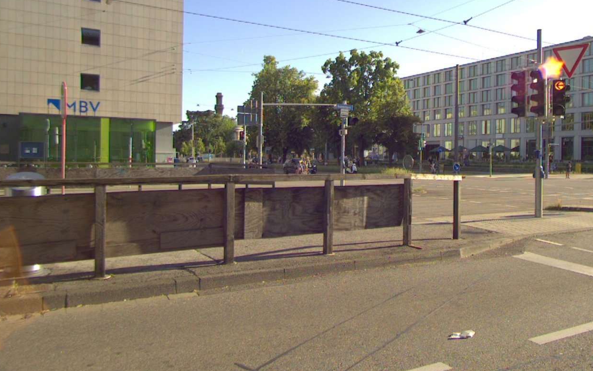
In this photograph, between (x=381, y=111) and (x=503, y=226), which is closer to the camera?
(x=503, y=226)

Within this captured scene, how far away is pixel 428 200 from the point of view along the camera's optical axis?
15.0 metres

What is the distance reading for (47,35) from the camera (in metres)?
35.0

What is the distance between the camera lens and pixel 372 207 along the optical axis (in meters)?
6.99

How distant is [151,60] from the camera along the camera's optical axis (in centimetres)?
3820

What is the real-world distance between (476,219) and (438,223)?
3.85 feet

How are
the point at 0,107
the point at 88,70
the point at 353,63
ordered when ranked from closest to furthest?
the point at 0,107 < the point at 88,70 < the point at 353,63

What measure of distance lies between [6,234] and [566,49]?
11199 millimetres

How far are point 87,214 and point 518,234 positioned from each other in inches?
282

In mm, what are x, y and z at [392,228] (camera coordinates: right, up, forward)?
(1806, -769, 8753)

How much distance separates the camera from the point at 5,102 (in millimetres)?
34108

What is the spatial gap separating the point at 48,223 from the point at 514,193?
1704cm

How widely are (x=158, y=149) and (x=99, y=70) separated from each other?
7.24 m

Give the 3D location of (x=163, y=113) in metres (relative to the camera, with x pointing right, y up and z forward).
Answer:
(-10.85, 5.73, 38.91)

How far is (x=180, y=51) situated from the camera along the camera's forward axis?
1547 inches

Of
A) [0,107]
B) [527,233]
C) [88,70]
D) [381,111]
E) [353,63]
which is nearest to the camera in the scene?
[527,233]

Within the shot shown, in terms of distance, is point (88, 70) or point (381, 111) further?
point (381, 111)

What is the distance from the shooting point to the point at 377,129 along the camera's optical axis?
198ft

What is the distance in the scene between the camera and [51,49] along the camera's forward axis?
3512 cm

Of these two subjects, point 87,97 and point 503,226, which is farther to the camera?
point 87,97

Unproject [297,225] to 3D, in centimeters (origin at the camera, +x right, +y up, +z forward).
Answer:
(2, -51, 637)

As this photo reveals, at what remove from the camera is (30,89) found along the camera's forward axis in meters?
34.7

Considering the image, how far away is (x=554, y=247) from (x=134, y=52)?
119 feet
